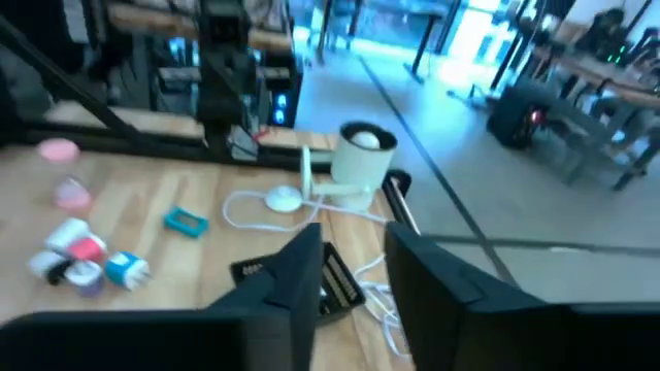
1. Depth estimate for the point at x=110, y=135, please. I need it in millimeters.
Approx. 665 millimeters.
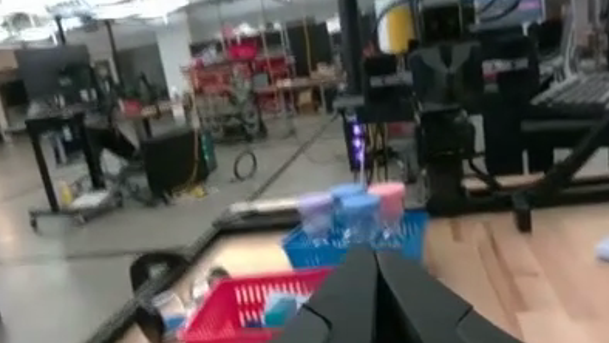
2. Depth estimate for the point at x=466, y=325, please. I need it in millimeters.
Approx. 67 millimeters.
